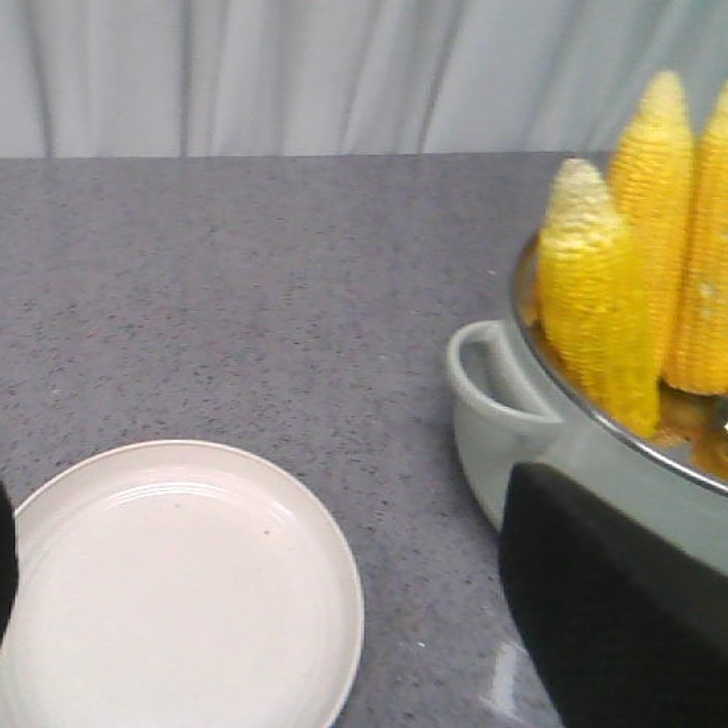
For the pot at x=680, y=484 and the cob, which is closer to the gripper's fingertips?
The pot
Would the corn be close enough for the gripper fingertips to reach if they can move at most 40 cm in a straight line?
Yes
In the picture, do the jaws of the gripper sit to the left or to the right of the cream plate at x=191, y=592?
Right
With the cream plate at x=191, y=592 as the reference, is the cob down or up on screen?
Up
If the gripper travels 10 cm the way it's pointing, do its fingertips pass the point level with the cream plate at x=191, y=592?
No
